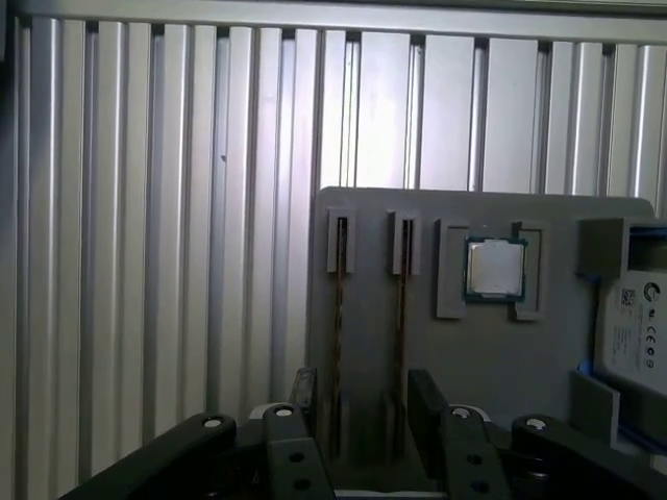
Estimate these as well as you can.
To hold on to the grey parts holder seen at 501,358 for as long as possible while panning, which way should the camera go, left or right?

right

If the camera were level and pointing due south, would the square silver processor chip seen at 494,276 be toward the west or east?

west

